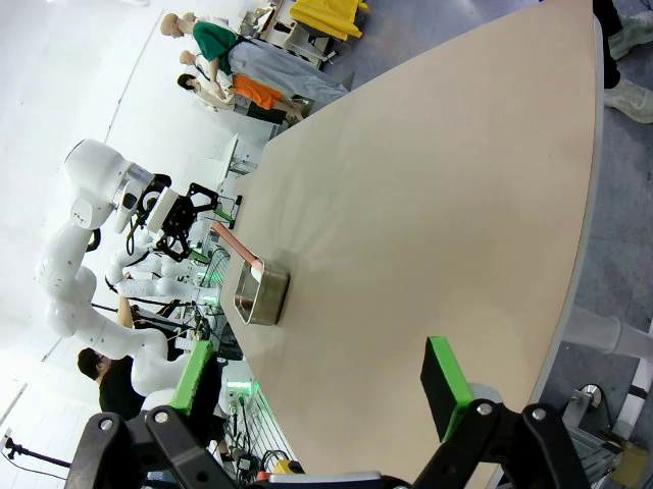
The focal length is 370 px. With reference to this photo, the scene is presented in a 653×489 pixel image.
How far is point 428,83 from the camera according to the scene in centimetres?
43.2

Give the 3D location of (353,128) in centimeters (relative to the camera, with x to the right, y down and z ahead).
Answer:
(4.4, -20.8, 60.5)

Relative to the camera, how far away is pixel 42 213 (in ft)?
12.225

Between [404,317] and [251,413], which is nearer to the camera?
[404,317]

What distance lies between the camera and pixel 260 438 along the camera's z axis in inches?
39.22

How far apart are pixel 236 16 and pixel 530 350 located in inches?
204.64

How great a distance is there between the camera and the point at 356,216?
516 millimetres

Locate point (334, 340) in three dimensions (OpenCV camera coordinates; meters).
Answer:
(0.008, 0.118, 0.476)

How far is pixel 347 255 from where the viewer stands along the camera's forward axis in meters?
0.510

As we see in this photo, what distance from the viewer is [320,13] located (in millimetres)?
2881

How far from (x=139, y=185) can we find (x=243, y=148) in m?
4.697

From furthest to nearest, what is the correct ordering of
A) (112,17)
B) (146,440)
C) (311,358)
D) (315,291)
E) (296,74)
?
(112,17) > (296,74) > (315,291) > (311,358) > (146,440)

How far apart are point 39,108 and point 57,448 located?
13.495 ft

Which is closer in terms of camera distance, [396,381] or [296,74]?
[396,381]

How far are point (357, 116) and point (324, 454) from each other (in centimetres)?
52.7

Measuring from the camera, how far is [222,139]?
485.6cm

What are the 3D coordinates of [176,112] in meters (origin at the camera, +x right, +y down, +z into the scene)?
(-2.064, -1.887, 4.506)

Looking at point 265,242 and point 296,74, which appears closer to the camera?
point 265,242

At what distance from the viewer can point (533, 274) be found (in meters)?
0.242

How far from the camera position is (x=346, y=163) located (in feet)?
1.946

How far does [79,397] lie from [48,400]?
0.391 m

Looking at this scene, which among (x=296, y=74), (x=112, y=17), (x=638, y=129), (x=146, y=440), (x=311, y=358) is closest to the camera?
(x=146, y=440)

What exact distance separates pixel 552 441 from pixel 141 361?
110.1 cm
